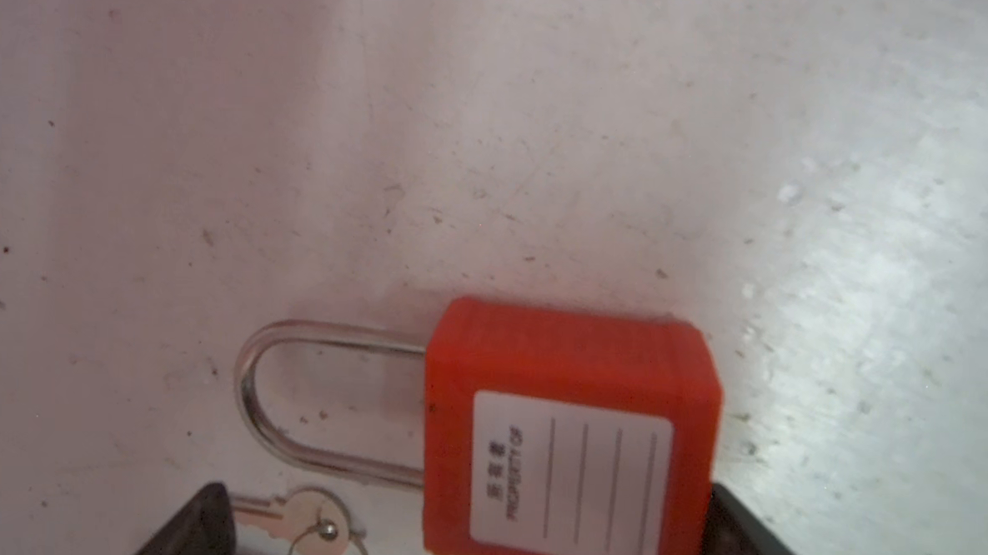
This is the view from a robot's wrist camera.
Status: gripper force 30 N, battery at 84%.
Input: How do I get my jaws over to the red padlock at (x=574, y=447)? Need all three directions. Measure in centimeters. Round it. Don't use digits.
Output: Two centimetres right, then two centimetres up, then zero centimetres back.
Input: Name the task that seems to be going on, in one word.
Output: Grasping
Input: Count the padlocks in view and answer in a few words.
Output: One padlock
Input: Identify whether the ringed key at (x=313, y=523) is left or right of the gripper in the image.
Output: Left.
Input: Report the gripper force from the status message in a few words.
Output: 30 N
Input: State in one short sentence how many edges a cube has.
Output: A cube has twelve edges.
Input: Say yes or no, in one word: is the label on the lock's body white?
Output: Yes
Input: Tell me how much farther the gripper must advance to line up with the ringed key at (x=313, y=523). Measure in centimeters. Round it. Don't use digits.
Output: Two centimetres.
